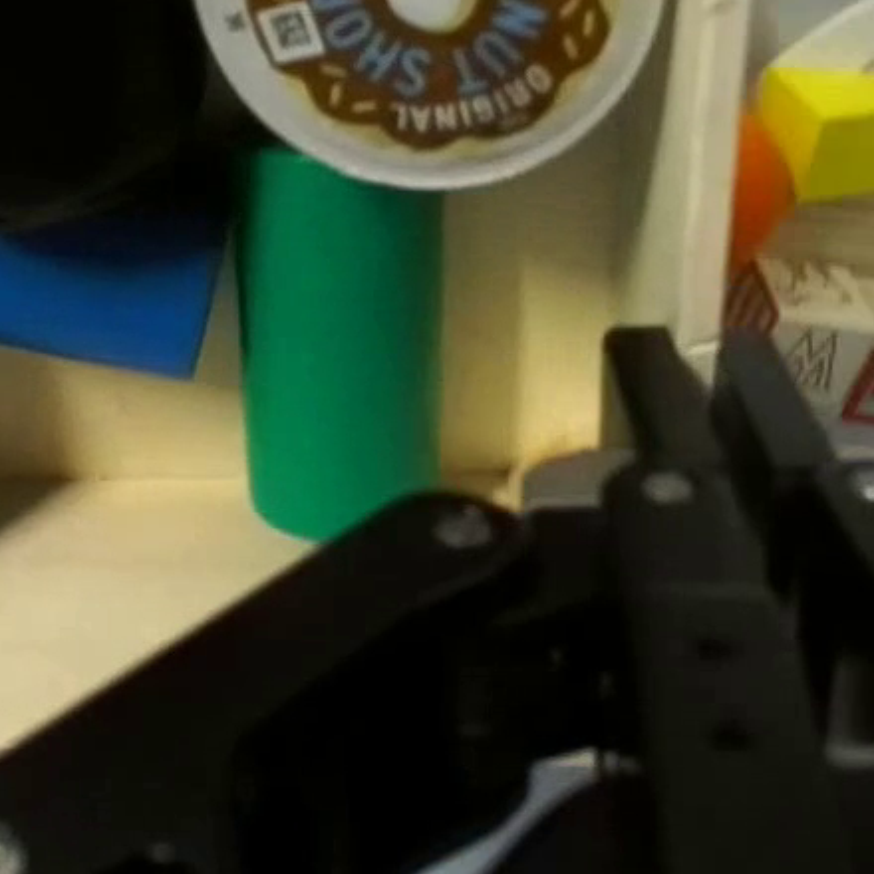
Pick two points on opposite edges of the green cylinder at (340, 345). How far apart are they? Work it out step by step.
True span ≈ 2.8 cm
Opposite edges: (243, 345), (439, 345)
Apparent span = 439 - 243 = 196 px
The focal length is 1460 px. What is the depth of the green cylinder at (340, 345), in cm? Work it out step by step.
Depth = focal length · true span / apparent span = 1460 · 2.8 / 196 = 20.9 cm
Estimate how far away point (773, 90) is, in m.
0.380
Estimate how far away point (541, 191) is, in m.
0.215
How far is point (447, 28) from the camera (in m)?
0.155
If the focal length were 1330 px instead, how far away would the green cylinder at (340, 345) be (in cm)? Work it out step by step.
Depth = focal length · true span / apparent span = 1330 · 2.8 / 196 = 19.0 cm
